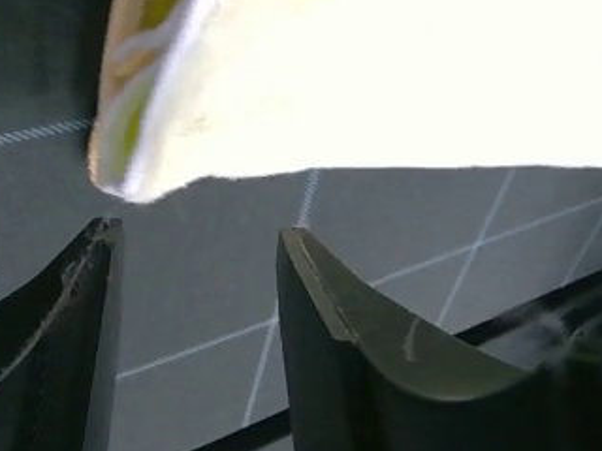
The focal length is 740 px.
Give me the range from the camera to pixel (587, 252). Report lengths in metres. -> 0.429 m
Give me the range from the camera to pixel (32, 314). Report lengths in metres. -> 0.092 m
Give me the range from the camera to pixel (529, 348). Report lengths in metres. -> 0.471 m
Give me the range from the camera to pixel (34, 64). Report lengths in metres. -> 0.153 m
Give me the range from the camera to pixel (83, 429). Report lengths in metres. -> 0.101 m
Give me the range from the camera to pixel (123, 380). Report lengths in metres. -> 0.254 m
